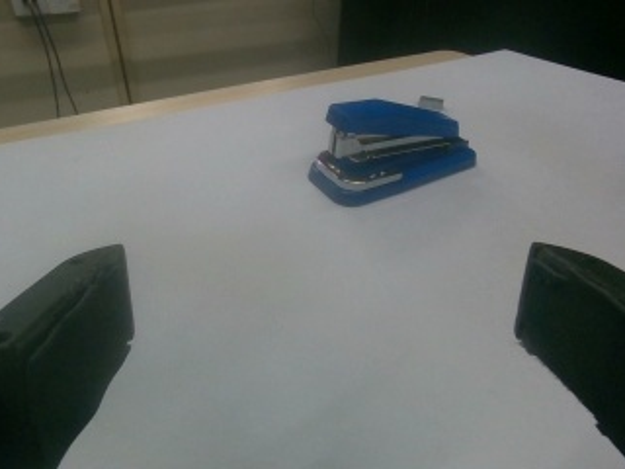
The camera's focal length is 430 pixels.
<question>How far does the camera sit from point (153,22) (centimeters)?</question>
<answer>135.8 cm</answer>
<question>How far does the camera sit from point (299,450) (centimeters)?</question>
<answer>16.5 cm</answer>
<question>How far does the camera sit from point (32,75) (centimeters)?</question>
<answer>120.0 cm</answer>
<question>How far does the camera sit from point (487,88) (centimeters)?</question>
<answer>49.8 cm</answer>
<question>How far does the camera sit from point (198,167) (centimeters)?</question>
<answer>33.2 cm</answer>
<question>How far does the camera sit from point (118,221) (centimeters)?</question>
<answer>27.1 cm</answer>
